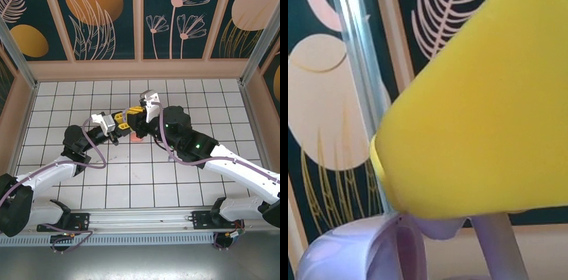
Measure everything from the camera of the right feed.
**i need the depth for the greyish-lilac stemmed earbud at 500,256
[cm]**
about 7.3 cm

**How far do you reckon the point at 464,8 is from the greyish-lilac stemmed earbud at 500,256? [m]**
about 0.729 m

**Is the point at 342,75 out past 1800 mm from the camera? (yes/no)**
no

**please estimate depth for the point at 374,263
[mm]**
about 63 mm

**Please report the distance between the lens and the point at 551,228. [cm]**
about 74.2 cm

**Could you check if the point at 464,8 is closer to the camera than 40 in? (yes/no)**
yes

